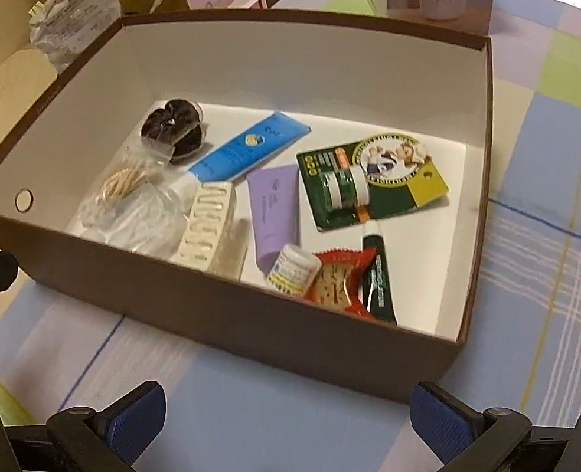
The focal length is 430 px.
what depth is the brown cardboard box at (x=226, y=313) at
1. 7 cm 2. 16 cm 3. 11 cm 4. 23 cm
4. 23 cm
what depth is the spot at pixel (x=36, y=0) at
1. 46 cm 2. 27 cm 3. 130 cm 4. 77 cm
3. 130 cm
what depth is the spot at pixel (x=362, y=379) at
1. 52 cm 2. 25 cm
2. 25 cm
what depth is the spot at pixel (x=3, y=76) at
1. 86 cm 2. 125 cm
2. 125 cm
